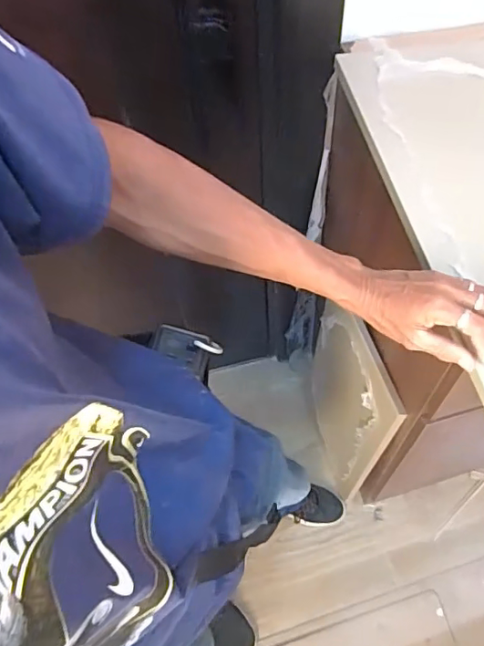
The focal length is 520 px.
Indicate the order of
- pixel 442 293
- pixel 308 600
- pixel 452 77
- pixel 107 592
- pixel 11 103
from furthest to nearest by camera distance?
pixel 308 600 → pixel 452 77 → pixel 442 293 → pixel 107 592 → pixel 11 103

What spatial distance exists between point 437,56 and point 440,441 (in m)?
0.84

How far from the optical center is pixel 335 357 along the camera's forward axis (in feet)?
5.09

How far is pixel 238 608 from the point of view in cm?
128.6

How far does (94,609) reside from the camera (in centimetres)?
29.3

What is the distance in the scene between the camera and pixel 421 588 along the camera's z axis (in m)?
1.24

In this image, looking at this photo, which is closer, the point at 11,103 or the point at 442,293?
the point at 11,103

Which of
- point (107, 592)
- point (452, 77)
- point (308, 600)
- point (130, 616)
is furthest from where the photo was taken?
point (308, 600)

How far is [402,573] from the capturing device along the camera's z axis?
1277mm

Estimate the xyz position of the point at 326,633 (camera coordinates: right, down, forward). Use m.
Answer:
(0.216, 0.749, 1.206)

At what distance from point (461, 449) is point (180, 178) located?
106.4 cm

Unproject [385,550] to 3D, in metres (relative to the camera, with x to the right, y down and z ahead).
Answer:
(0.394, 0.610, 1.321)

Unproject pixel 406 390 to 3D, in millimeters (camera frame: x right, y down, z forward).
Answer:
(288, 116, 850)

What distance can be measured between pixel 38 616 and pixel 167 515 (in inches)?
5.09

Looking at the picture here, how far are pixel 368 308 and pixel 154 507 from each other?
0.26 metres

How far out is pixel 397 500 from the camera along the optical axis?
54.48 inches

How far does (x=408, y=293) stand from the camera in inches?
18.77

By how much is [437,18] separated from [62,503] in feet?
2.99

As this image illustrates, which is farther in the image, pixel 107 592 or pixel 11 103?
pixel 107 592

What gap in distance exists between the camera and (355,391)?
1.49 meters

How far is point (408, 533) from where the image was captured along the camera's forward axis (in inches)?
52.48

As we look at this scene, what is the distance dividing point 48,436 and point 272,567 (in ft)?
4.15
